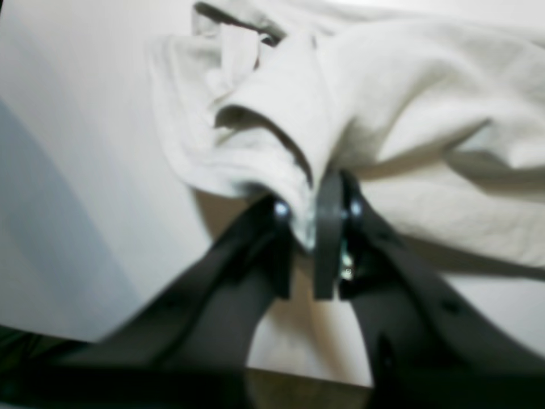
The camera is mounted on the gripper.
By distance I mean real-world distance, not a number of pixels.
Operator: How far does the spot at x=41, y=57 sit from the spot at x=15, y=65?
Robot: 2.5 cm
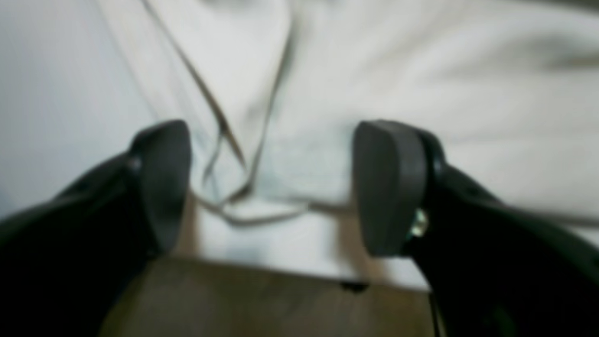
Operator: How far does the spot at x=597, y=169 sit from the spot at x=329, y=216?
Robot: 11.5 cm
